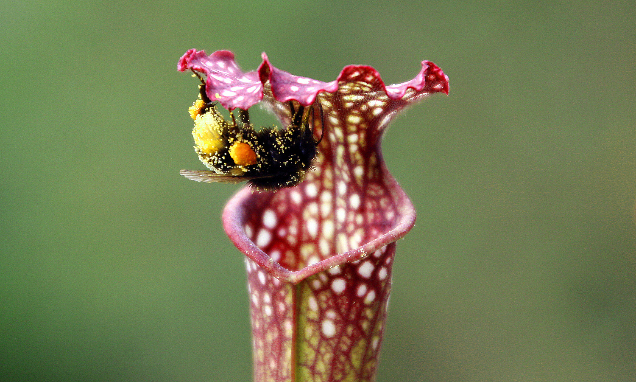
[request] What's your best estimate of how long the bumblebee is?
[reply] about 1.5 cm
[request] Tell me how wide the bumblebee is.
[reply] about 0.9 cm
[request] depth of the bumblebee
[reply] about 7.0 cm
